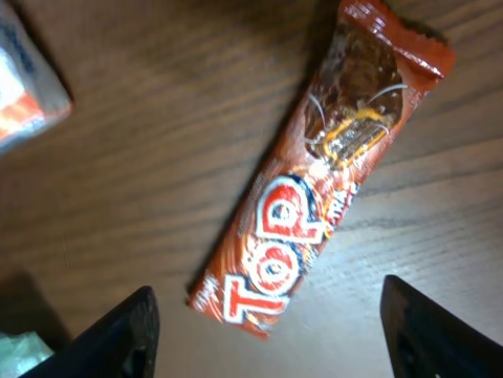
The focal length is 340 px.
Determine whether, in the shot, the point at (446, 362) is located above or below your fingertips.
The point at (446, 362) appears below the fingertips in the shot.
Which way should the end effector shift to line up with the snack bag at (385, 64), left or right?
I'm going with right.
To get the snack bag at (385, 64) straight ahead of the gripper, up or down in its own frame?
Go up.
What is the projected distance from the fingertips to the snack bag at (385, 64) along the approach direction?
Something like 0.067 metres.
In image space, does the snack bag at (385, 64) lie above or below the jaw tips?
The snack bag at (385, 64) appears above the jaw tips in the frame.
